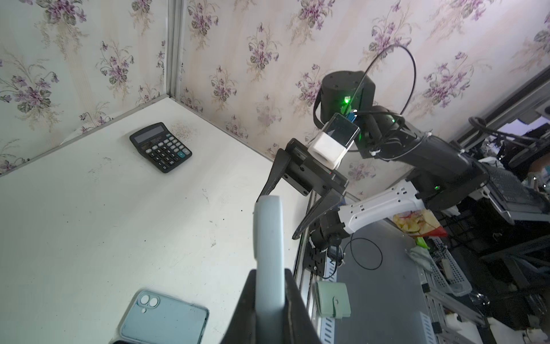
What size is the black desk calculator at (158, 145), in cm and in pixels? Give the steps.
Actual size ≈ 15.0 cm
Opposite edges: (142, 129), (178, 165)
Size in the image = √((178 − 142)² + (165 − 129)²) = 51 px
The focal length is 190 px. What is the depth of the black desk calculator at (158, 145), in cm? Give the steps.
Distance from the camera = focal length × actual size ÷ size in the image = 190 × 15.0 ÷ 51 = 55.9 cm
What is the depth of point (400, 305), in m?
0.638
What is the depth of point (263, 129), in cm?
85.3
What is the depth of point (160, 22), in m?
0.657
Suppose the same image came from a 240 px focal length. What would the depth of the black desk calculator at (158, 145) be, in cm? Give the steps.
Distance from the camera = focal length × actual size ÷ size in the image = 240 × 15.0 ÷ 51 = 70.6 cm
